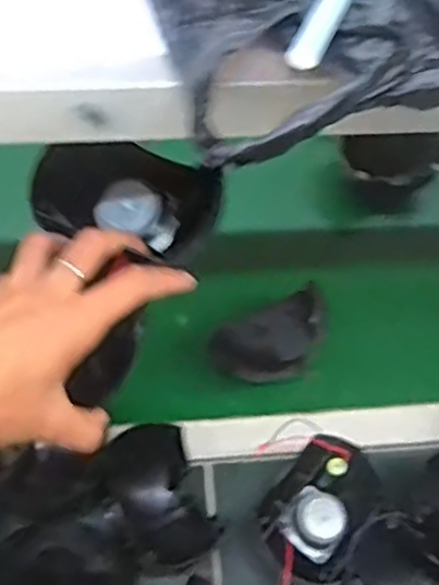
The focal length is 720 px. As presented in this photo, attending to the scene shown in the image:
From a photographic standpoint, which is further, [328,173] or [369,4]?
[328,173]

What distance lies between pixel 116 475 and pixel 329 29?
0.49 metres

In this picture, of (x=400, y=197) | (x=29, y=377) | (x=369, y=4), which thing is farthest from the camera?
(x=400, y=197)

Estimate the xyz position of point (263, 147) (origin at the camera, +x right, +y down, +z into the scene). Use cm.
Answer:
(1.8, -6.0, 29.3)

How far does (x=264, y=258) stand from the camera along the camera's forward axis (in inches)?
36.23

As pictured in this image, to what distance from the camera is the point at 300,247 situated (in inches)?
36.31

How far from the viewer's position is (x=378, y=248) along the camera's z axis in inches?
35.65

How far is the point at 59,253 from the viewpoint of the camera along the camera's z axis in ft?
1.42

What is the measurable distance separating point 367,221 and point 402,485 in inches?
13.67

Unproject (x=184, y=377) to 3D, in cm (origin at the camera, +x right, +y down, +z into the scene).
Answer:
(-4.4, 10.5, 91.7)

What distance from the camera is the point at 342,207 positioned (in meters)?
0.91

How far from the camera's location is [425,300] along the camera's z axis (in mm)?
893

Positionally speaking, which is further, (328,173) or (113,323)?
(328,173)

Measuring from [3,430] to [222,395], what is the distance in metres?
0.54

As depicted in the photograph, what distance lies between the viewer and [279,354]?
2.426ft

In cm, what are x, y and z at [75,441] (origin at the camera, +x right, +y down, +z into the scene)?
(-8.1, 8.3, 41.6)

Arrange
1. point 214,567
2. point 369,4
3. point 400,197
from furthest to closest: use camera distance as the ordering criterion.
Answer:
point 400,197
point 214,567
point 369,4

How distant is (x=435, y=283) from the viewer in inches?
35.06

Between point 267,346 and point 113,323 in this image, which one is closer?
point 113,323

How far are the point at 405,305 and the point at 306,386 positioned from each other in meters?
0.16

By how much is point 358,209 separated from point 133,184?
1.624ft

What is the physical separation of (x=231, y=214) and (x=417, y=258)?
0.775 feet

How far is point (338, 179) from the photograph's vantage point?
905 mm
